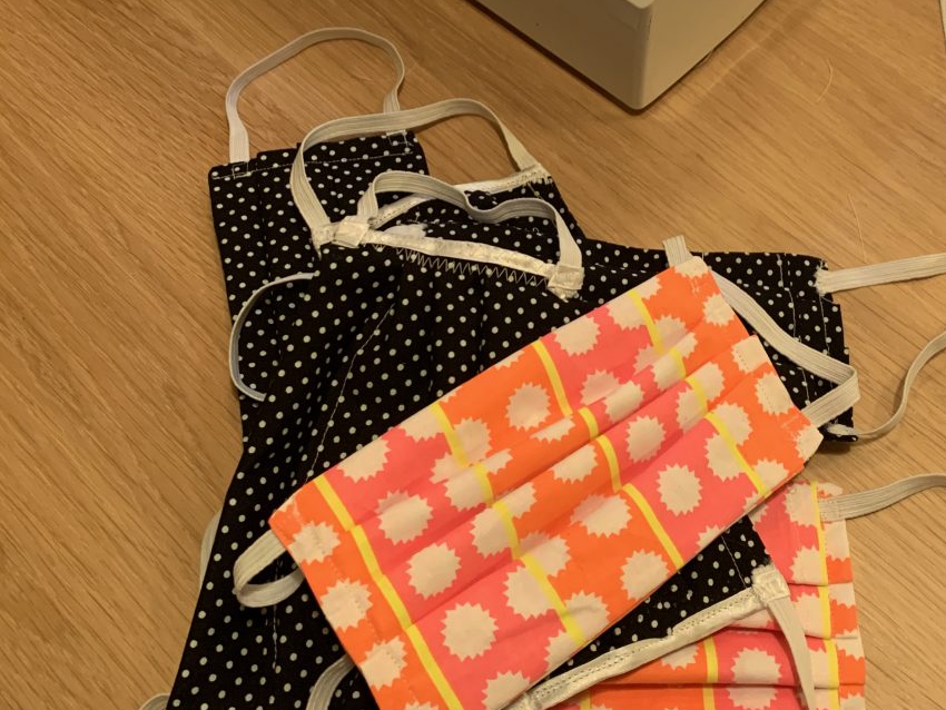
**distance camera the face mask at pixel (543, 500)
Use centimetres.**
57.0

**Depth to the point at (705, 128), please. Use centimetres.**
69.3

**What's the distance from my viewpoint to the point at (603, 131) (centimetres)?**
68.9

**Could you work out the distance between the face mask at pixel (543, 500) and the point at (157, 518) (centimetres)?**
13.6

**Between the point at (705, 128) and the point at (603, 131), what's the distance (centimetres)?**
4.2

